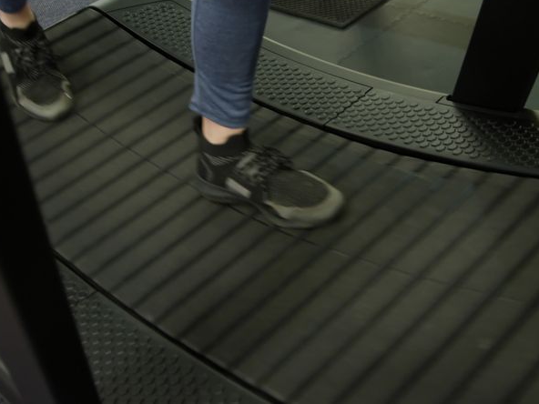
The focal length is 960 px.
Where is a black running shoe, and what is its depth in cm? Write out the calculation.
Position in the image: (265, 183)
Endpoints: (199, 156), (338, 213)
Size in pixels = √((338 - 199)² + (213 - 156)²) = 150 px
Actual size ≈ 25.2 cm
Depth = focal length · actual size / size in pixels = 960 · 25.2 / 150 = 161.3 cm
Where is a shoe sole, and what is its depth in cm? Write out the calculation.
Position in the image: (260, 208)
Endpoints: (196, 186), (330, 220)
Size in pixels = √((330 - 196)² + (220 - 186)²) = 138 px
Actual size ≈ 24.1 cm
Depth = focal length · actual size / size in pixels = 960 · 24.1 / 138 = 167.7 cm
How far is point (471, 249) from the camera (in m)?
1.537
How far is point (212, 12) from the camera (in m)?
1.452
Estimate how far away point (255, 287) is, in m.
1.527
